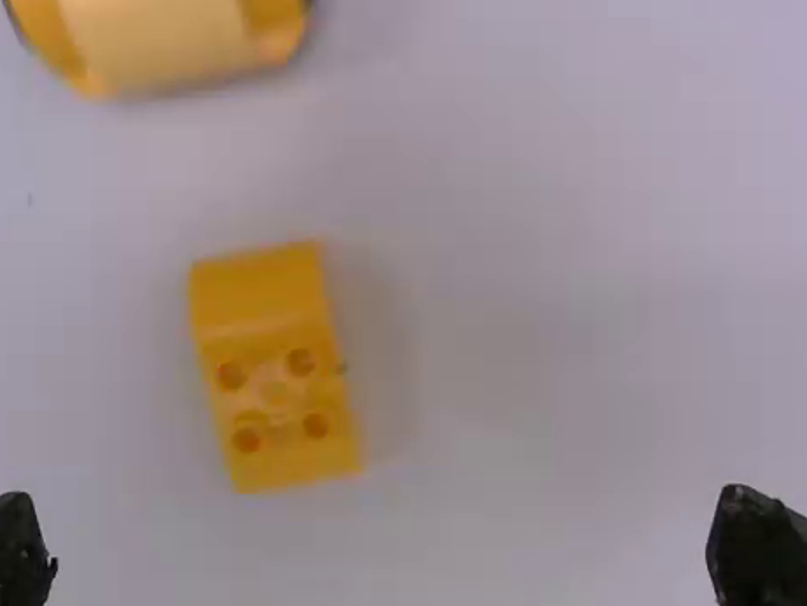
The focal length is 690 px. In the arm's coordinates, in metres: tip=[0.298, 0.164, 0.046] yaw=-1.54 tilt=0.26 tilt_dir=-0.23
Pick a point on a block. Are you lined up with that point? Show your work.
Block: at (277, 365)
Going straight down, the gripper lands at: (356, 348)
Offset right in the picture ≈ -0.018 m
Offset up in the picture ≈ 0.005 m, ignoring height (the point only appears below the landing spot because of the viewpoint)
Picture right, in the arm's axes = (cos(yaw), sin(yaw)) = (cos(-1.54), sin(-1.54)) = (0.031, -1.000)
Picture up, in the arm's axes = (-sin(yaw), cos(yaw)) = (1.000, 0.031)
Move = offset right · picture right + offset up · picture up = -0.018 · (0.031, -1.000) + 0.005 · (1.000, 0.031) = (0.004, 0.018) m
Target = tip + move = (0.298, 0.164) + (0.004, 0.018) = (0.302, 0.182) m
Distance to move = √(0.004² + 0.018²) = 0.018 m
Lined up (within 0.02 m)? 0.018 < 0.02, so yes
